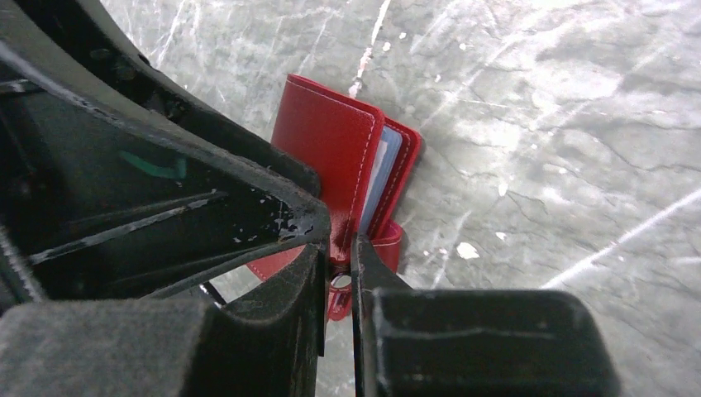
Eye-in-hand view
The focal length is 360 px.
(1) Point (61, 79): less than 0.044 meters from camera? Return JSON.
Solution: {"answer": false}
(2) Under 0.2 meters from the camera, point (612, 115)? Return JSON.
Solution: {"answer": true}
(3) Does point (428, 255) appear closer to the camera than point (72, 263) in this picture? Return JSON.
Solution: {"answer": false}
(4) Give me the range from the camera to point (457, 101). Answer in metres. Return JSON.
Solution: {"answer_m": 0.144}
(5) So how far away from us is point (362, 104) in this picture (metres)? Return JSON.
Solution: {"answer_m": 0.138}
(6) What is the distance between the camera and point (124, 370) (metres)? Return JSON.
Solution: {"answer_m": 0.030}
